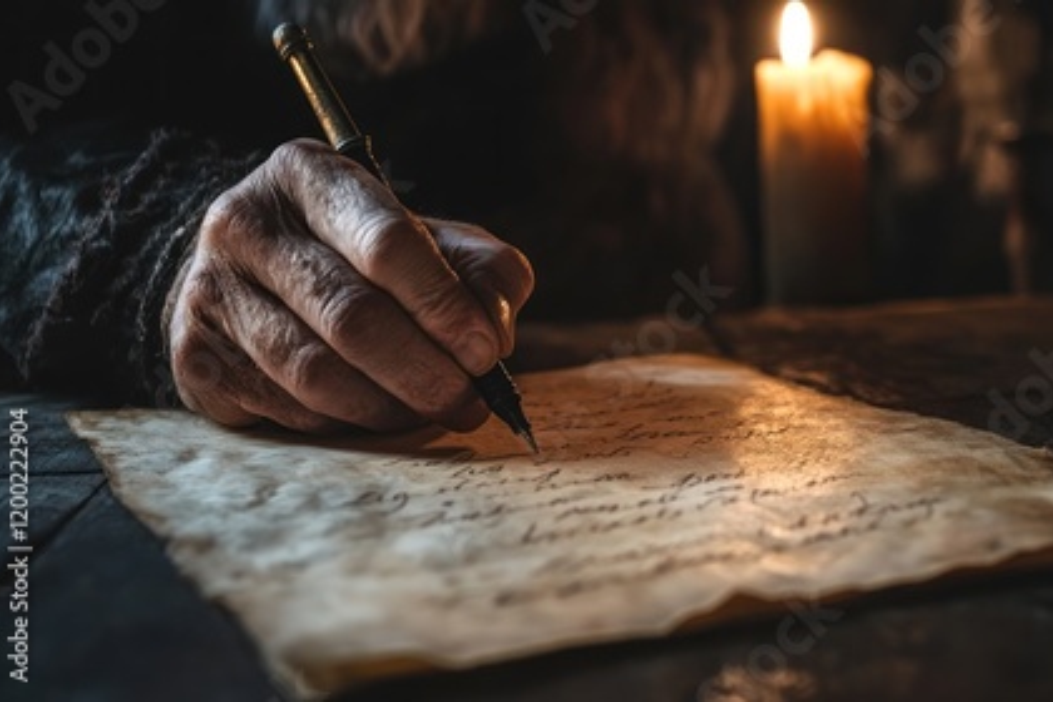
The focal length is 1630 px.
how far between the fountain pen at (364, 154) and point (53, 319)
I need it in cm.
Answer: 13.8 cm
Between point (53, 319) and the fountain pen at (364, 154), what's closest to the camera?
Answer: the fountain pen at (364, 154)
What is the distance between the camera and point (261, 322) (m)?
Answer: 0.436 m
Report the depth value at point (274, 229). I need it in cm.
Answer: 43.9 cm
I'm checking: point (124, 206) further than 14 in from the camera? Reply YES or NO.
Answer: YES
